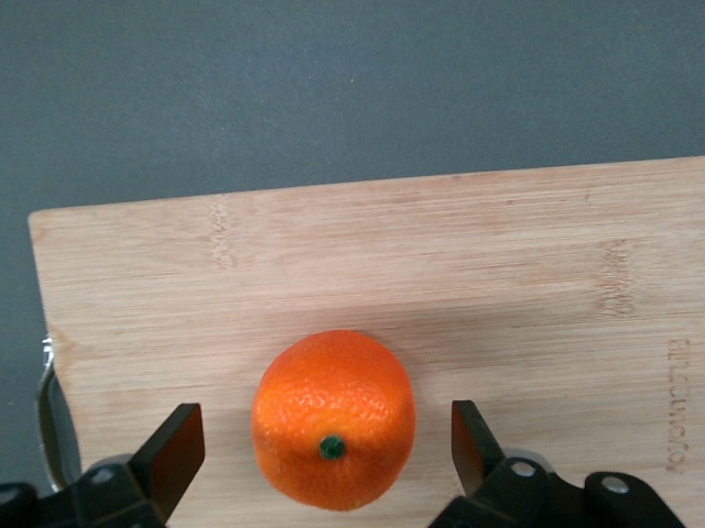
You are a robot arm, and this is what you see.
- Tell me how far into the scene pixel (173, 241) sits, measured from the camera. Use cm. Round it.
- 20 cm
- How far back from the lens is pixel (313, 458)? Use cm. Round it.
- 15 cm
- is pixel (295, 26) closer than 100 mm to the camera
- no
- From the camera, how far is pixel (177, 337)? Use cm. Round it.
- 21 cm
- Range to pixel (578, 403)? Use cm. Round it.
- 21 cm
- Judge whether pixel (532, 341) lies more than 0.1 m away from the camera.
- yes
